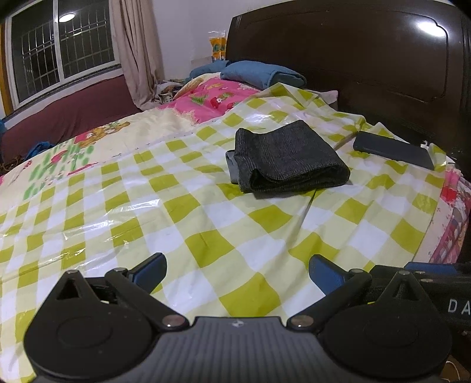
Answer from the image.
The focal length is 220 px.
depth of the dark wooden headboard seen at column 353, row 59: 61.1 cm.
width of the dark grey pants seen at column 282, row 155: 22.6 cm.
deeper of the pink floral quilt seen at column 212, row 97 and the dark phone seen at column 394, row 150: The pink floral quilt.
